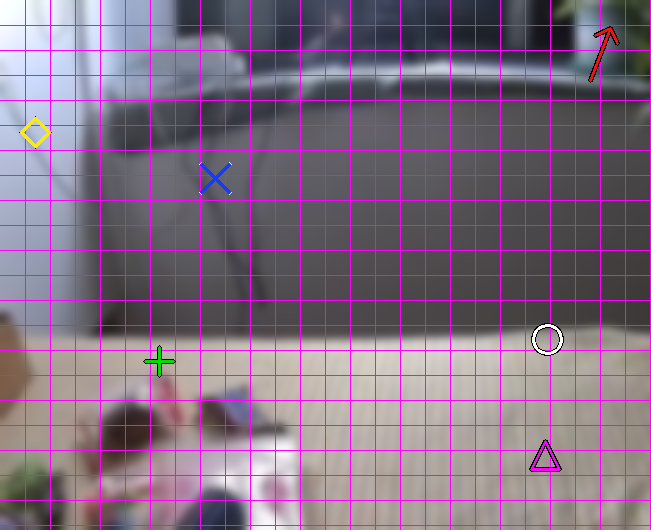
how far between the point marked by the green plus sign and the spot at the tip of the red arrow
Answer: ~67.0cm
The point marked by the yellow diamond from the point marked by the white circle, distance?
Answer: ~69.5cm
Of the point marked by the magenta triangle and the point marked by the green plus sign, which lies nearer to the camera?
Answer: The point marked by the magenta triangle
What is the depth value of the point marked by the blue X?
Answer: ~75.1cm
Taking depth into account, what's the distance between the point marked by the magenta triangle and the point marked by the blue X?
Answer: ~59.8cm
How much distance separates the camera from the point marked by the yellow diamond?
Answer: ~65.6cm
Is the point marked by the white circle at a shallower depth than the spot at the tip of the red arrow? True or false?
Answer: True
